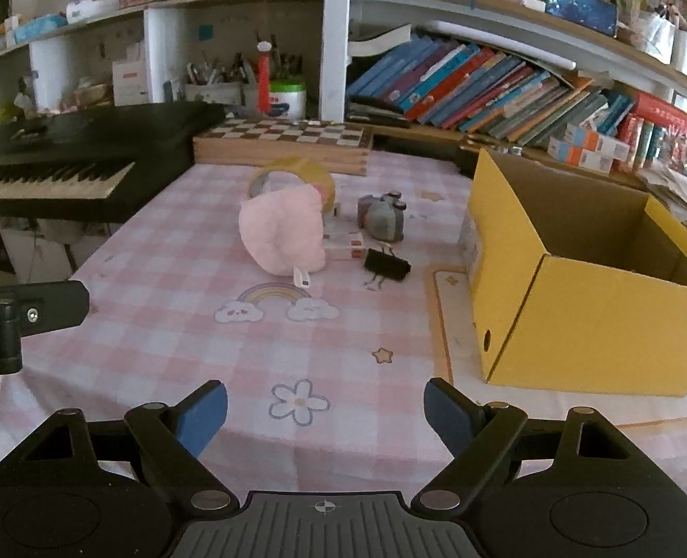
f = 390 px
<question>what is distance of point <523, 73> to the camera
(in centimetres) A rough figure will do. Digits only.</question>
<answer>65</answer>
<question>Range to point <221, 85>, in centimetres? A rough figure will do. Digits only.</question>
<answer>79</answer>
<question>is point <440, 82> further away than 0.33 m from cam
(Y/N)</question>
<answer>Y</answer>
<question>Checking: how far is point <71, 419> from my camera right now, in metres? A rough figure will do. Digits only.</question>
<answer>0.07</answer>
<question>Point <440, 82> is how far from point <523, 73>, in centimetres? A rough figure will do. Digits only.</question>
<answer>18</answer>
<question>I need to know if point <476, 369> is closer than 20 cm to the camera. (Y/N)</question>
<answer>N</answer>
